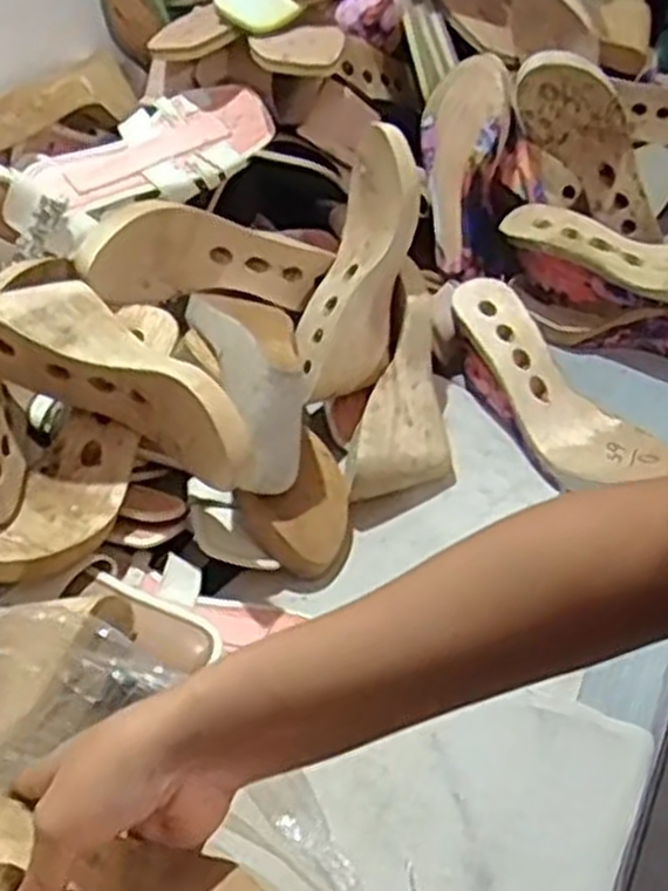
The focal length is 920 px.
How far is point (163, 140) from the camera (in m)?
0.794
